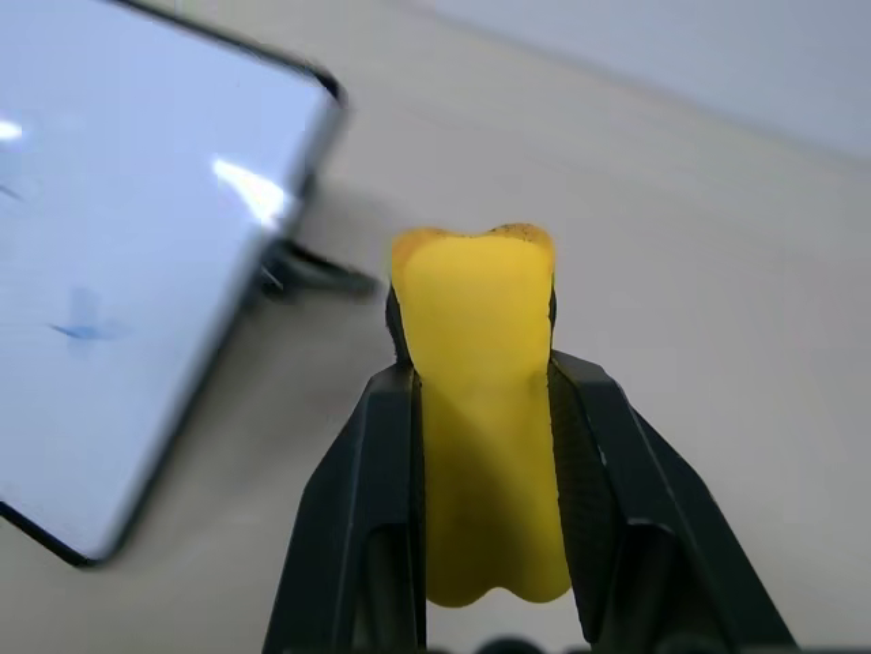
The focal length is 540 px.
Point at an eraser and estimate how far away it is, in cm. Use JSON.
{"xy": [483, 423], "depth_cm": 8.8}
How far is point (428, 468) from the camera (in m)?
0.09
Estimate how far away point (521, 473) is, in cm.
8.8
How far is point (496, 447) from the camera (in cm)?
8.8
